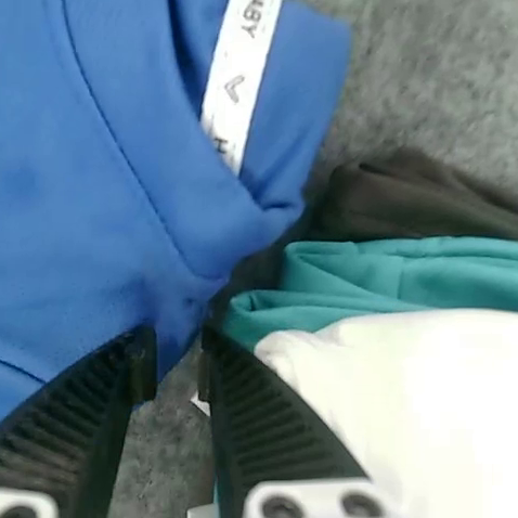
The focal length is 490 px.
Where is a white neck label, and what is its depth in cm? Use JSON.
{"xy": [246, 35], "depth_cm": 11.4}
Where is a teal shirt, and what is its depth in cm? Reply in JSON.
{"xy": [335, 281], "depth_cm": 12.1}
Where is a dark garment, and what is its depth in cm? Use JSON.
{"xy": [404, 195], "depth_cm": 12.3}
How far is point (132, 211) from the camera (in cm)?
12.4
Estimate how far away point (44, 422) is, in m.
0.09
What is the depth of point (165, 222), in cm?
12.4
